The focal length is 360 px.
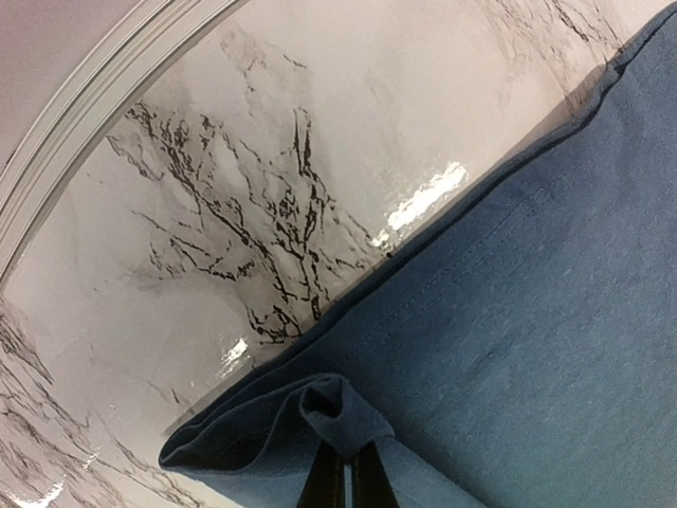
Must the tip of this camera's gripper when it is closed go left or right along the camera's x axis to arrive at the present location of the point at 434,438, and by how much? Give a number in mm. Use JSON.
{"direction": "right", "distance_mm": 38}

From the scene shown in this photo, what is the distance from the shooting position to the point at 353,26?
9.6 centimetres

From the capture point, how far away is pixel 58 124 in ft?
0.296

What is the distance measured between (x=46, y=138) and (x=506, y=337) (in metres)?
0.189

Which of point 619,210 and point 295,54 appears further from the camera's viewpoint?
point 619,210

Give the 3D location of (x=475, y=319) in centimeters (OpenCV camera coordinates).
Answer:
(4.8, 2.2, 12.6)

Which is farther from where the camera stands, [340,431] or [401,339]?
[401,339]

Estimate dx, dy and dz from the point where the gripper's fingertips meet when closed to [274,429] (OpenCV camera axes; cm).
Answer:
(-2.7, 0.8, 2.6)

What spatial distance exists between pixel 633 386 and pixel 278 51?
0.789 feet

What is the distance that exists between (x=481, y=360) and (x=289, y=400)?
7.6 centimetres

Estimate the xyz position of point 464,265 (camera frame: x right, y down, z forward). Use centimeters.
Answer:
(4.1, 0.1, 11.9)

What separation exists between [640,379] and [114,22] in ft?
0.980

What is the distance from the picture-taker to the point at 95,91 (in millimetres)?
90

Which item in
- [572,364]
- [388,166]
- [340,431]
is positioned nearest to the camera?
[340,431]

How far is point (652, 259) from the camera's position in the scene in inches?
5.12

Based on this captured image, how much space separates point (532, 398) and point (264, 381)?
0.391ft

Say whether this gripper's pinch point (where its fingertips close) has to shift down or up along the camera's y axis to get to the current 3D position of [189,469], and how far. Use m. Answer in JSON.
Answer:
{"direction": "down", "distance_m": 0.037}

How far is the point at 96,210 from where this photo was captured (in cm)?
10.2

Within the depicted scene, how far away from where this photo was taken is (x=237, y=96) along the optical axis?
0.323ft

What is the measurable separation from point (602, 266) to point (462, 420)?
0.091 metres

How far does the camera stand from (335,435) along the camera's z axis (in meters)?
0.086

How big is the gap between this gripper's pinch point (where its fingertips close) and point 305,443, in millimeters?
31

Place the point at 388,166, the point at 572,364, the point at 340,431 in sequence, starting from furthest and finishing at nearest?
the point at 572,364
the point at 388,166
the point at 340,431

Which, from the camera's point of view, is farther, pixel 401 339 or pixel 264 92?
pixel 401 339

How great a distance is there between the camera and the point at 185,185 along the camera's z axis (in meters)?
0.104

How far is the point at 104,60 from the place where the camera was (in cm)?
8.7

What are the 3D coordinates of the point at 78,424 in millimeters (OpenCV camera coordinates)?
(-126, 77, 124)
